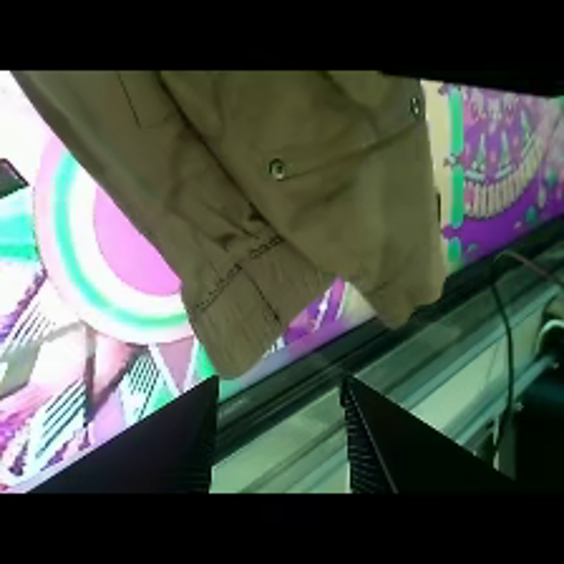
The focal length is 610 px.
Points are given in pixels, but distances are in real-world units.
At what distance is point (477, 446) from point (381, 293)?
0.844 feet

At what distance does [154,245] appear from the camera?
11.28 inches

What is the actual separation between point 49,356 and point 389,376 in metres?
0.263

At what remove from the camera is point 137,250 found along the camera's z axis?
0.971 ft

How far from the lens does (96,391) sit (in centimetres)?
29.3

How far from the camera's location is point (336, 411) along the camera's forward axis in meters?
0.415

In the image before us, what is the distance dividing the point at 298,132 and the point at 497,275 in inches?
14.27

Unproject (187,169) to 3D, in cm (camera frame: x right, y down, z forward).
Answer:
(-3.5, -5.6, 27.6)

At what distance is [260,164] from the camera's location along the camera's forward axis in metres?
0.277

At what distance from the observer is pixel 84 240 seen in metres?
0.276

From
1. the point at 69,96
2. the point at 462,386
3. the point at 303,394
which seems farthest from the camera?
the point at 462,386

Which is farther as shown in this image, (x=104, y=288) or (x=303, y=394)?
(x=303, y=394)

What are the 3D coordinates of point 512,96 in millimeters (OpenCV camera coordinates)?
(230, -182, 559)

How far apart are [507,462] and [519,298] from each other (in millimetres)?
164

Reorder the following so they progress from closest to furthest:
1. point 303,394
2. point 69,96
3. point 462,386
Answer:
point 69,96 < point 303,394 < point 462,386

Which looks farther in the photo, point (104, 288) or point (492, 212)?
point (492, 212)

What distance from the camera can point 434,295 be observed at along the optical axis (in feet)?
1.148

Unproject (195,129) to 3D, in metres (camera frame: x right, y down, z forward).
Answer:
(-0.031, -0.074, 0.272)

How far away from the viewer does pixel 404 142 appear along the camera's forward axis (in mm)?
327

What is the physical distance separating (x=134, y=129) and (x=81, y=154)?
0.084 ft

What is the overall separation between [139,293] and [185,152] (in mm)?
74

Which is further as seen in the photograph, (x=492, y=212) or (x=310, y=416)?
(x=492, y=212)

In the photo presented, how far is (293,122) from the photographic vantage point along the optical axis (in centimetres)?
28.7
